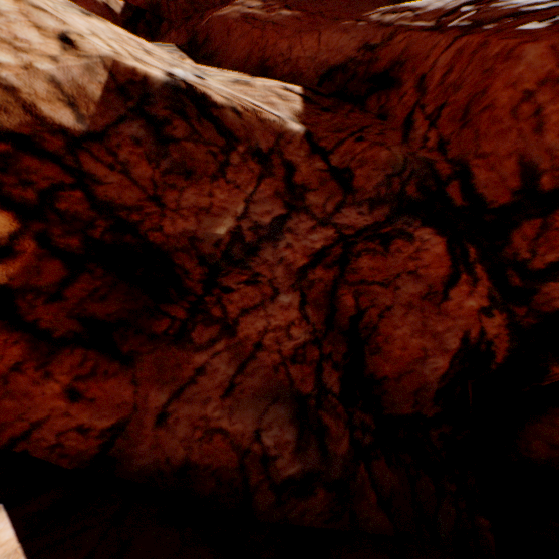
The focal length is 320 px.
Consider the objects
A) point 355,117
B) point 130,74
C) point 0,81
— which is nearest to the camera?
point 0,81

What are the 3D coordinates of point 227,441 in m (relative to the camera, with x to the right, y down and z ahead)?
(-0.69, 2.11, 4.22)

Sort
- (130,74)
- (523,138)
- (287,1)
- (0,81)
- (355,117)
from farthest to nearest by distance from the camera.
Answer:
1. (287,1)
2. (355,117)
3. (523,138)
4. (130,74)
5. (0,81)

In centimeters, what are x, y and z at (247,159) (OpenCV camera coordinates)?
(-52, -190, 502)

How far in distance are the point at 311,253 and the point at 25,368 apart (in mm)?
4062

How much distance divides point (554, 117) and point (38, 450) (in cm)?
790

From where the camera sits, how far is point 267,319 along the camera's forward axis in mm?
4644

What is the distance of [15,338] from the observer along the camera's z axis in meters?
3.67

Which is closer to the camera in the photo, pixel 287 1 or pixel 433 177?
pixel 433 177

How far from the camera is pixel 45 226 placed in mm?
3665

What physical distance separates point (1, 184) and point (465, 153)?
622cm

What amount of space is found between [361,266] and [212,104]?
3.42 meters

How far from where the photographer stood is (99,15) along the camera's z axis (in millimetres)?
12121

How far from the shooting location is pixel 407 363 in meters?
5.25

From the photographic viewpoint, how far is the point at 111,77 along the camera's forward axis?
4226mm

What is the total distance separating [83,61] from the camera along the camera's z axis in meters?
3.95

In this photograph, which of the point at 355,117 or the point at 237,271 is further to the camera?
the point at 355,117

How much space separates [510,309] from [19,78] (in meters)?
7.21

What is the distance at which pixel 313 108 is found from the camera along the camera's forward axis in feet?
20.1

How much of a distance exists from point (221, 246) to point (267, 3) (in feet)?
33.1

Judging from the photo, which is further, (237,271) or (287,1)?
(287,1)

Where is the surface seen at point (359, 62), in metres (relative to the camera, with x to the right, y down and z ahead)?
(1.72, -4.68, 6.91)

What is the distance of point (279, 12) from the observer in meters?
9.46
